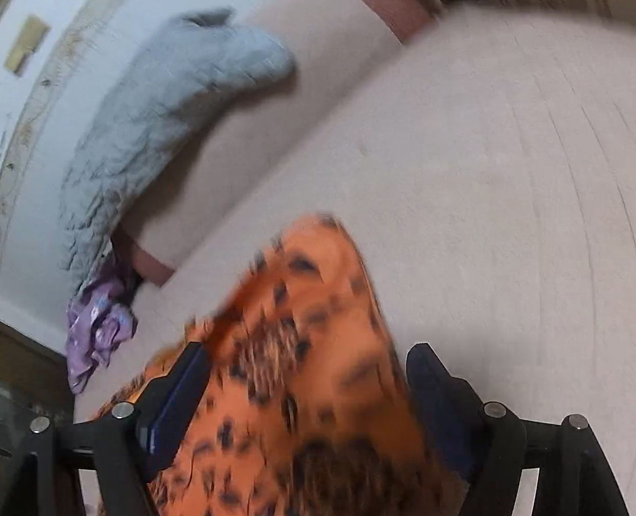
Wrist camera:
Is the spot at 113,385 or the spot at 534,195 the nearer one?
[A] the spot at 534,195
[B] the spot at 113,385

[A]

Can you see whether the spot at 94,120 or the spot at 329,57 is farther from the camera?
[A] the spot at 94,120
[B] the spot at 329,57

[A]

camera to the spot at 496,294 distance pls
[A] 0.092 metres
[B] 0.176 metres

[B]

Report the depth value at the spot at 529,260.
[A] 0.079 metres
[B] 0.170 metres

[B]

